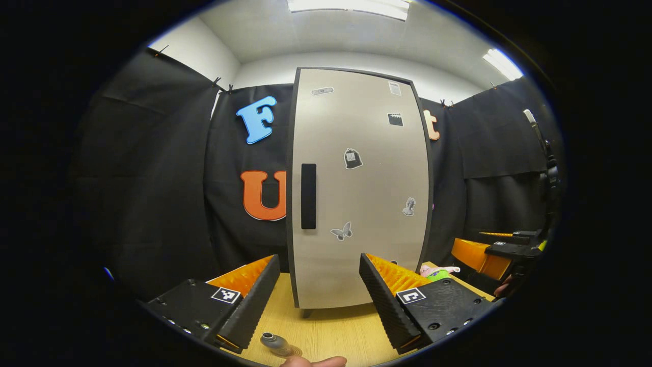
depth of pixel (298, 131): 13.9 inches.
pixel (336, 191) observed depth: 13.8 inches.
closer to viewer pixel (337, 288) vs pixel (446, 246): Pixel (337, 288).
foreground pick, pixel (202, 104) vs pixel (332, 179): Pixel (332, 179).
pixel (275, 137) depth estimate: 33.6 inches.
